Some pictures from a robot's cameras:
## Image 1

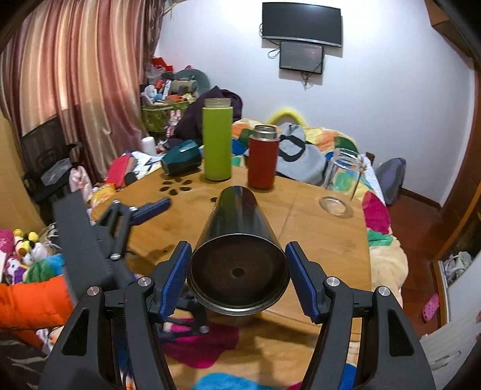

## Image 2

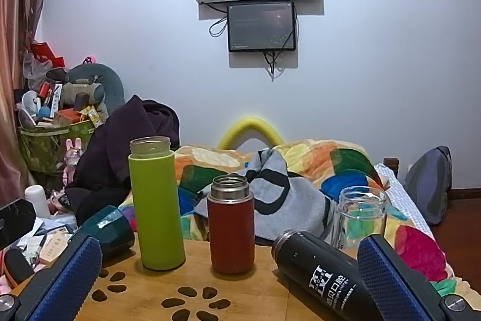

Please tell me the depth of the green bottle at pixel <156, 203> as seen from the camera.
382 mm.

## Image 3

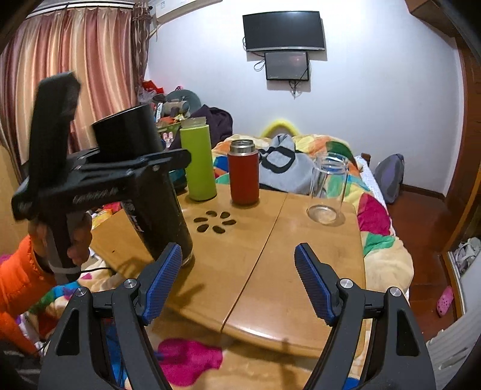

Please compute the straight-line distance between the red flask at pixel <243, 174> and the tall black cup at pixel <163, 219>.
205 mm.

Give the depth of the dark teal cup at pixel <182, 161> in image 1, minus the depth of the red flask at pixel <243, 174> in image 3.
60 mm.

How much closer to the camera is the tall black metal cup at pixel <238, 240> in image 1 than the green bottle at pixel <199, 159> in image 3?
265 mm.

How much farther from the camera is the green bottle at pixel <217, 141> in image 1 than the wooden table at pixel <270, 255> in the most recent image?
110 mm.

